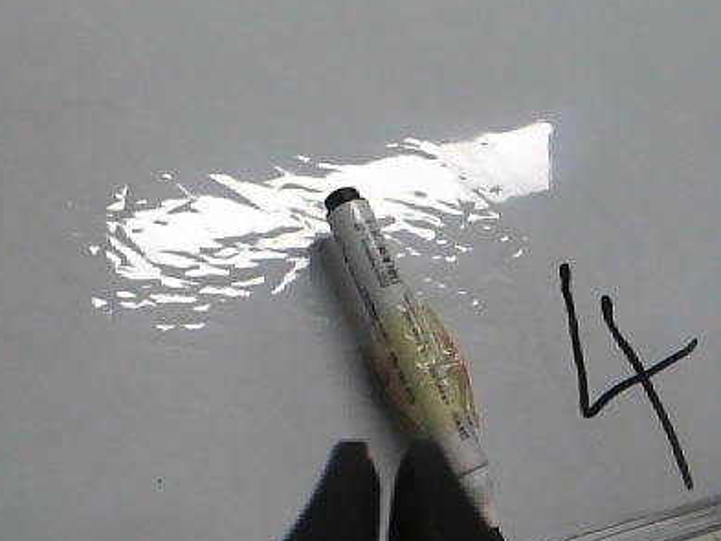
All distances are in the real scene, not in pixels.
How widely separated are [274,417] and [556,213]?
0.136 metres

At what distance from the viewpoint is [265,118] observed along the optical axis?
0.339m

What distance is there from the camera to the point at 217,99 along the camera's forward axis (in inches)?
13.31

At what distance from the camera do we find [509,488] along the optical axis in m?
0.306

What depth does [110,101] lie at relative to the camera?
1.079 feet

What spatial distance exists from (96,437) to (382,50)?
0.183m

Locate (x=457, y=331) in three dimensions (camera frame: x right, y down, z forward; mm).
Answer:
(35, 22, 323)

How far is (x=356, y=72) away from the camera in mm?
355

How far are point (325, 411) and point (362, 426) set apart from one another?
13 millimetres

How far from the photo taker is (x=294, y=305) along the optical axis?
315mm

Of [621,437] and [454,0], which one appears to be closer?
[621,437]

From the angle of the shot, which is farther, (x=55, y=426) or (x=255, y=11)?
(x=255, y=11)

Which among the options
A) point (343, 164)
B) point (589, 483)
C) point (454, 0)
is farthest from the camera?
point (454, 0)

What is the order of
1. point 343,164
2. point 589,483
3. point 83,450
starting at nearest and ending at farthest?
point 83,450 < point 589,483 < point 343,164

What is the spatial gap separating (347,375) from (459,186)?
0.088m

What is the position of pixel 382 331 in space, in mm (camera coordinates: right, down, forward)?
(7, 20, 295)

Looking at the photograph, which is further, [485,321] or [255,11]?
[255,11]

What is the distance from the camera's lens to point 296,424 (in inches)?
11.81

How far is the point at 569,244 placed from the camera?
13.62 inches

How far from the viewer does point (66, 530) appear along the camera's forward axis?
10.88 inches

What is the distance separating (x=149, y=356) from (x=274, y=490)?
0.060 m

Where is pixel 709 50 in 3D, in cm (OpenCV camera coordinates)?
(15.5, -9.8, 39.7)

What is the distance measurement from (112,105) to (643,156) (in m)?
0.210
